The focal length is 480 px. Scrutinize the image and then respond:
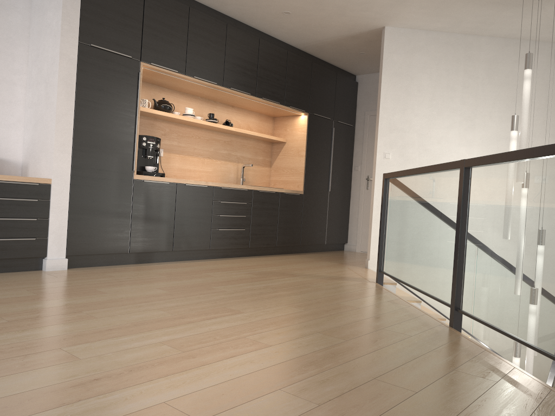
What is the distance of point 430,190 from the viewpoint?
3357 mm

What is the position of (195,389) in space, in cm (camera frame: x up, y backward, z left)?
(-64, -170, 29)

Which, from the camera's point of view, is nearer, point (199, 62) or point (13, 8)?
point (13, 8)

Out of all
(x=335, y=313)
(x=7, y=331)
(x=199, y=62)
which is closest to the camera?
(x=7, y=331)

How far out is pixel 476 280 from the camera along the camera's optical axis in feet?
8.69

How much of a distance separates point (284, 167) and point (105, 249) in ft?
9.96

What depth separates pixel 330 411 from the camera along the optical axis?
5.19ft

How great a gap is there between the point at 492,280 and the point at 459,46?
376cm

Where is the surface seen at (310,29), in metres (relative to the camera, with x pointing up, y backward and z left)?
(2.07, -5.57, -0.38)

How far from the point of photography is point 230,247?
5476 millimetres

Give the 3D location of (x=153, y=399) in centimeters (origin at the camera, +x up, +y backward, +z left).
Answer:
(-63, -159, 41)

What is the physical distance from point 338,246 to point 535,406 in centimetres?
556

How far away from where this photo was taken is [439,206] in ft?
10.5

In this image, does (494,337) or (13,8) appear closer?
(13,8)

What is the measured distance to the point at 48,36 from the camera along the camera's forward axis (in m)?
4.01

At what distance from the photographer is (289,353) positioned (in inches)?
85.4

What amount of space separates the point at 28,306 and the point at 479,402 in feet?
7.70

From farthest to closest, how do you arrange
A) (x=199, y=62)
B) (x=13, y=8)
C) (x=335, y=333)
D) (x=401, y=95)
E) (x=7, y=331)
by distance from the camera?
(x=401, y=95) > (x=199, y=62) > (x=13, y=8) > (x=335, y=333) > (x=7, y=331)

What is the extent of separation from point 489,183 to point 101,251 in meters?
3.22

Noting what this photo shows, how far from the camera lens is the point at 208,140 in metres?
5.91

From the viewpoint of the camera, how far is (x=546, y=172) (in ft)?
6.91

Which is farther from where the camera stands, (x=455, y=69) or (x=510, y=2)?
(x=455, y=69)

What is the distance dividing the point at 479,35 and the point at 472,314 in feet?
12.9
